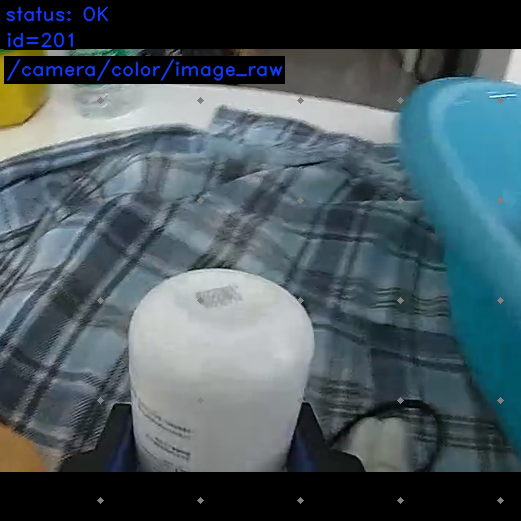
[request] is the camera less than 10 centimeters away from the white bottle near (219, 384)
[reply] yes
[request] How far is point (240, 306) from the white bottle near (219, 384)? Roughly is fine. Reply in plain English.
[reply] The vector from point (240, 306) to the white bottle near (219, 384) has a length of 2 centimeters.
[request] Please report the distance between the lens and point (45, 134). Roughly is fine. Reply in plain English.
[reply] Point (45, 134) is at a depth of 34 centimeters.
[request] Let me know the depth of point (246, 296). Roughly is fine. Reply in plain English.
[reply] Judging by eye, point (246, 296) is 9 centimeters from the camera.
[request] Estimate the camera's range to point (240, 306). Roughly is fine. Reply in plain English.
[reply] The distance from the camera to point (240, 306) is 9 centimeters.
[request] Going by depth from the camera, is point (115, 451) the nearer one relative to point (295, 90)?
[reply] yes
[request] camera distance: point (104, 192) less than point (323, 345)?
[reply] no
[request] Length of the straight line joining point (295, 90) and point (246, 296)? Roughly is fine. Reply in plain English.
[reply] The distance from point (295, 90) to point (246, 296) is 251 centimeters.
